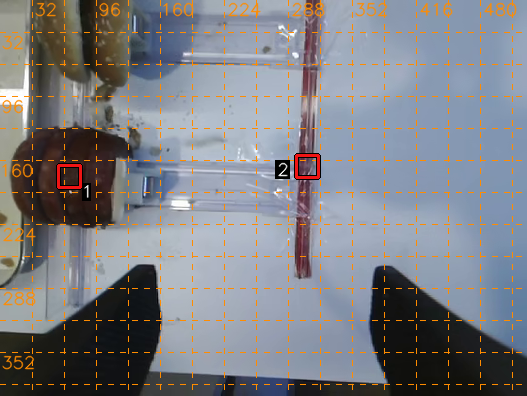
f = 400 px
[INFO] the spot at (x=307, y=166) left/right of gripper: right
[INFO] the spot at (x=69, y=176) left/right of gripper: left
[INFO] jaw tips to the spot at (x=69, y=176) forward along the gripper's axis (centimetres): 12.5
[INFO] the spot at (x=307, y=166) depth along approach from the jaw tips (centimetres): 17.8
